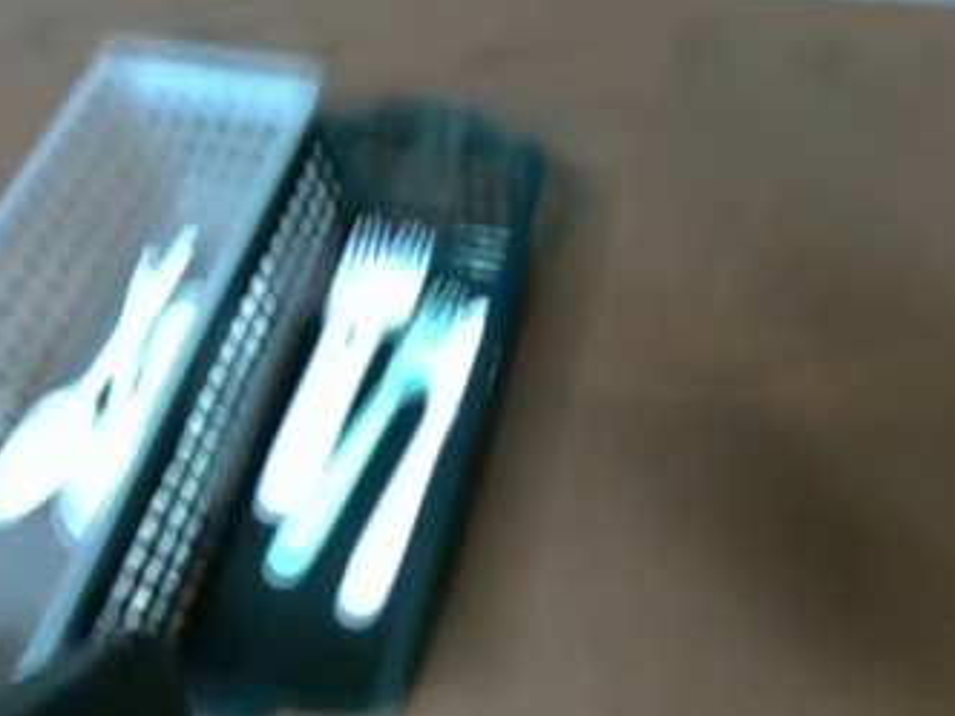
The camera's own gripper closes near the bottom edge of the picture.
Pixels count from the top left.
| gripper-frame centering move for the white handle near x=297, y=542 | 15 centimeters to the left, then 18 centimeters down |
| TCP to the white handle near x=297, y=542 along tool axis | 29 centimeters |
